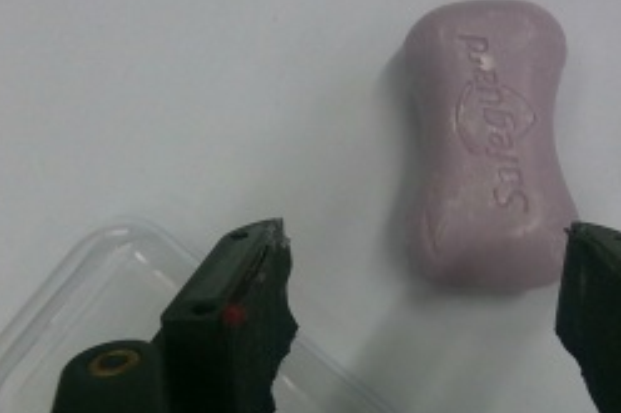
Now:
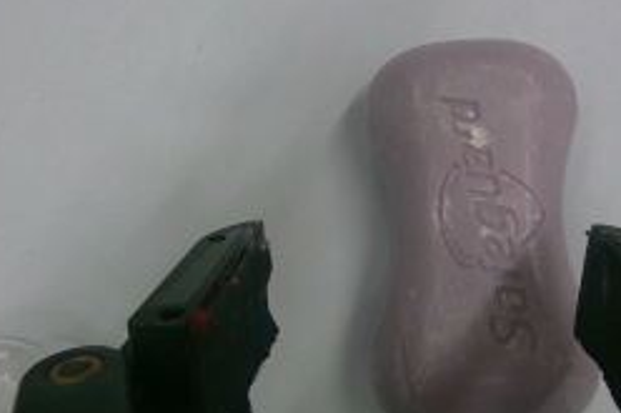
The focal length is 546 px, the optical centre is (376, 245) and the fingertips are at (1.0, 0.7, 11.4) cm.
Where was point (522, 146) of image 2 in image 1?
[520, 69]
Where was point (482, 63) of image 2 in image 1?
[490, 11]
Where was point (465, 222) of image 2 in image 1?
[475, 122]
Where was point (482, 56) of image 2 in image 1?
[490, 6]
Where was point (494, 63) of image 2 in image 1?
[500, 11]
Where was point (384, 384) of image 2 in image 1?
[413, 244]
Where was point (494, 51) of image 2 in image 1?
[500, 3]
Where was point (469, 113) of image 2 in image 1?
[480, 46]
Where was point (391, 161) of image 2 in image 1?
[421, 84]
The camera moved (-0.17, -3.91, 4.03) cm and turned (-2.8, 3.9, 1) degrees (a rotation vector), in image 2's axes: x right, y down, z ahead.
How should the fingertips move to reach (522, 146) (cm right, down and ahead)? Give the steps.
Match in image 1: (520, 69)
Lens distortion: small
With the camera's turn undone = (520, 69) rotated by (2.8, -3.9, -1) degrees = (480, 40)
Parallax in y = 40 - 146 = -106 px
Pixels from centre = 40 - 245 = -205 px
Depth = (focal length * move down - pixels from centre * move ahead) / parallax = (546 * (-3.91) - (-205) * 4.03) / (-106) = (-2134.86 - (-826.15)) / (-106) = -1308.71 / (-106) = 12.3 cm
Right of the camera = (x - centre x) * depth / focal length = (522 - 376) * 12.3 / 546 = 3.3 cm
Down from the camera = (y - centre y) * depth / focal length = (146 - 245) * 12.3 / 546 = -2.2 cm
From the fingertips = (right, down, depth) - fingertips = (3.3, -2.2, 12.3) - (1.0, 0.7, 11.4) = (2.3, -2.9, 0.9) cm
Is that point where the fingertips would close? no
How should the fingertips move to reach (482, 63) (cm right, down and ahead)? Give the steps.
Match in image 1: (490, 11)
Lens distortion: small
With the camera's turn undone = (490, 11) rotated by (2.8, -3.9, -1) degrees = (449, -20)
Parallax in y = -20 - 63 = -83 px
Pixels from centre = -20 - 245 = -265 px
Depth = (focal length * move down - pixels from centre * move ahead) / parallax = (546 * (-3.91) - (-265) * 4.03) / (-83) = (-2134.86 - (-1067.95)) / (-83) = -1066.91 / (-83) = 12.9 cm
Right of the camera = (x - centre x) * depth / focal length = (482 - 376) * 12.9 / 546 = 2.5 cm
Down from the camera = (y - centre y) * depth / focal length = (63 - 245) * 12.9 / 546 = -4.3 cm
From the fingertips = (right, down, depth) - fingertips = (2.5, -4.3, 12.9) - (1.0, 0.7, 11.4) = (1.5, -5.0, 1.5) cm
Is that point where the fingertips would close? no
